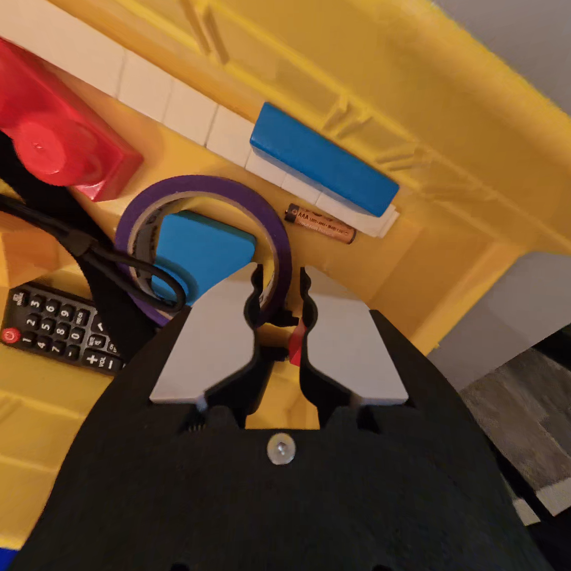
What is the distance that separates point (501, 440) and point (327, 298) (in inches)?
77.67

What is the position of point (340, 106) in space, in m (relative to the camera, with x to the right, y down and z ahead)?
(0.015, -0.048, 0.065)

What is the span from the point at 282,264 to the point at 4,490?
16.6 centimetres

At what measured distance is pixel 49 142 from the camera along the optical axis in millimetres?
94

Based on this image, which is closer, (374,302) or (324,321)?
(324,321)

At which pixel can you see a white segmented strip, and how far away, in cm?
(185, 111), 10.8 cm

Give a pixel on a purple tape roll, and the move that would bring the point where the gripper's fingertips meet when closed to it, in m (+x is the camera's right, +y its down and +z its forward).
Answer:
[197, 182], offset (-0.041, -0.041, -0.028)

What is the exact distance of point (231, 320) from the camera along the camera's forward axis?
0.09 metres

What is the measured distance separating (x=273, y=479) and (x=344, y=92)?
3.54 inches

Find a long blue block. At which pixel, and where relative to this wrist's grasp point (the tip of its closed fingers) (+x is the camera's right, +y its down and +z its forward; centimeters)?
[324, 157], offset (1.6, -3.9, -5.4)

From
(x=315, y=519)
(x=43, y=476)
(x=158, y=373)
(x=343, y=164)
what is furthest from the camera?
(x=43, y=476)

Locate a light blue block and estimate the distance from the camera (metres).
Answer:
[200,244], 0.131 metres

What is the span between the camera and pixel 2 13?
0.09m

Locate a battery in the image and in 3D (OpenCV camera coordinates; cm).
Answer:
(321,224), at (2.1, -3.6, 13.9)

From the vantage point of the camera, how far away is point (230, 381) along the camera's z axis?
67mm

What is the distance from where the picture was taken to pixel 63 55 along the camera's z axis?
9.9 cm

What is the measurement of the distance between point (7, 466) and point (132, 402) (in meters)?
0.12

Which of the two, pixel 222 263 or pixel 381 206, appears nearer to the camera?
pixel 381 206

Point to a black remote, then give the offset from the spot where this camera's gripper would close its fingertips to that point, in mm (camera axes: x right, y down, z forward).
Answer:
(52, 324), offset (-139, 33, 1)

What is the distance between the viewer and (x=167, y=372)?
7.0 cm

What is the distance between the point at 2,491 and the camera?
0.359ft

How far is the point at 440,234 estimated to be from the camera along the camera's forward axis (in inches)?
5.40

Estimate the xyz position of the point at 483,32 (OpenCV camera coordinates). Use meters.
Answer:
(0.097, -0.124, 0.117)
